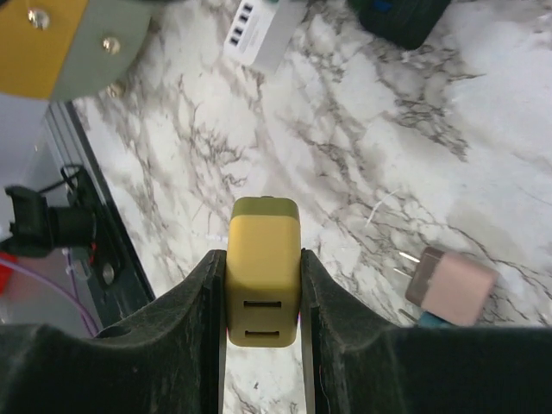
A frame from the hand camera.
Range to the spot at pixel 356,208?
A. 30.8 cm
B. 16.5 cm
A
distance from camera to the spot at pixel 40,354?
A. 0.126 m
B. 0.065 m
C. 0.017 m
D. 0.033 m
D
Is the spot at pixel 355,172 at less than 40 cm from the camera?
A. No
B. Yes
B
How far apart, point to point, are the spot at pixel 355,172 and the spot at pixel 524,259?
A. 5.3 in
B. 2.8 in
A
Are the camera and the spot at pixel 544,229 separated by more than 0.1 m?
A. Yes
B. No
A
